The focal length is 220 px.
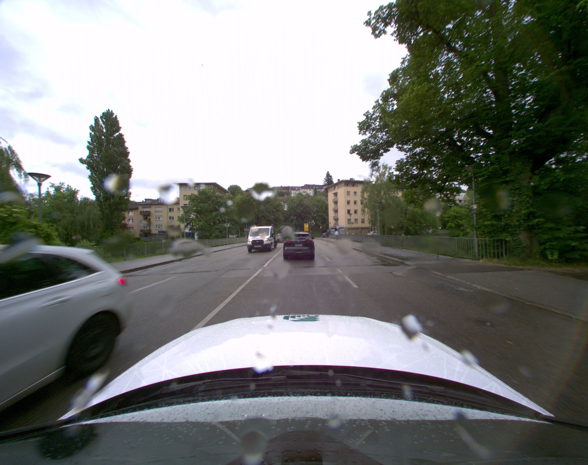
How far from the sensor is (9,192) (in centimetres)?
1058

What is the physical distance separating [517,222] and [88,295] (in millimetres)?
13046

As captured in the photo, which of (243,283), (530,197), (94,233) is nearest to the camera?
(243,283)

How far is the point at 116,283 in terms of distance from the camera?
9.58 feet

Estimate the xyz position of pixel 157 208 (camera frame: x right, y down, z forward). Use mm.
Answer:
(-46124, -7418, 71945)

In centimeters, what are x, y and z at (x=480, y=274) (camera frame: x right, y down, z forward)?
(591, 139, 711)

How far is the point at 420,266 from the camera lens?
906 centimetres

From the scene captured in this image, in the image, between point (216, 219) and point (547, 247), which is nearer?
point (547, 247)

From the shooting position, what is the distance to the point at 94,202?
5194 cm

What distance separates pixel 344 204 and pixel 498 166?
59510 mm

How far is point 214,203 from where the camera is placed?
177 ft

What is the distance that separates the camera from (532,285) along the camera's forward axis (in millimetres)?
5730

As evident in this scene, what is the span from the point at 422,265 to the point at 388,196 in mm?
49269

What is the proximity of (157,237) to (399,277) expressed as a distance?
266ft

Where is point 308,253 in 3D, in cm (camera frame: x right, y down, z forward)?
(56, 119, 1198)

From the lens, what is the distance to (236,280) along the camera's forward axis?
7429 mm

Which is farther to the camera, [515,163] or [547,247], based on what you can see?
[515,163]

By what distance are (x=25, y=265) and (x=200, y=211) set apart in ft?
189

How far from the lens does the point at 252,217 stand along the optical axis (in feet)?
214

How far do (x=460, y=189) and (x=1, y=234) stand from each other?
76.1 ft

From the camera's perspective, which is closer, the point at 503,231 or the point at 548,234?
the point at 548,234

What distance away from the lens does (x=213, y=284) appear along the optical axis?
687 centimetres

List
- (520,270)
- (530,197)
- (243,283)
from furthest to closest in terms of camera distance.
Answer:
(530,197) > (520,270) > (243,283)
